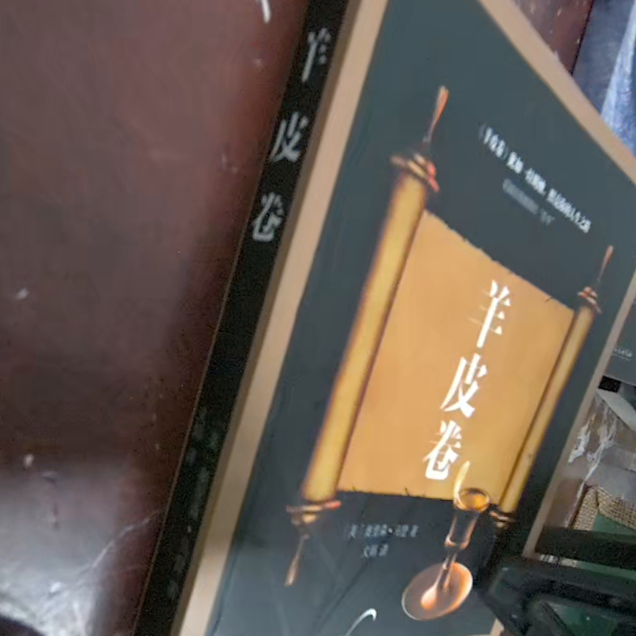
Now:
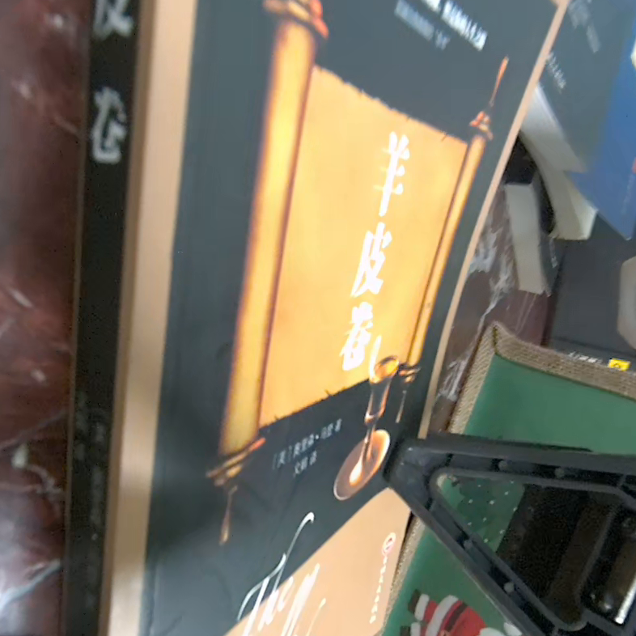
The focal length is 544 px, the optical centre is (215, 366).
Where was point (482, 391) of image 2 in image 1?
hidden
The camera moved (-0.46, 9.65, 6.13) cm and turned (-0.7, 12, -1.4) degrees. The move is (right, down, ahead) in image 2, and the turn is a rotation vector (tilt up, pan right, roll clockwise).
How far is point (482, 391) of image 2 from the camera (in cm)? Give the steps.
Match in image 1: hidden, so can't triangulate
Estimated depth ≈ 33.1 cm
